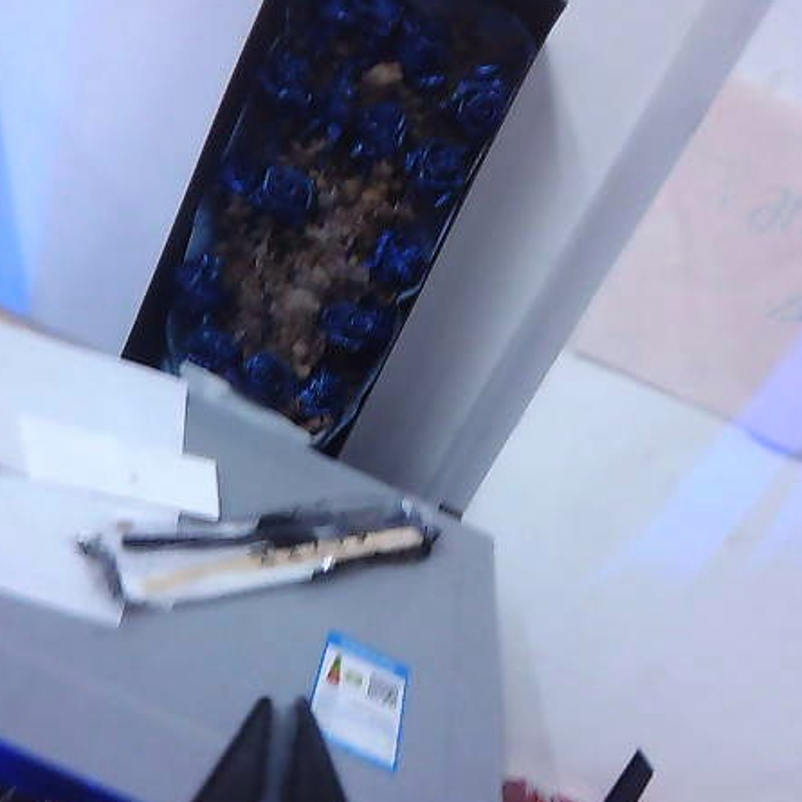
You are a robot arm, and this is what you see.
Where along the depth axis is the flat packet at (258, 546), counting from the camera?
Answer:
17.0 inches.
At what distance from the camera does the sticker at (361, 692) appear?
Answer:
15.3 inches.
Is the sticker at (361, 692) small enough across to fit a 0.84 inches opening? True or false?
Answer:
False.
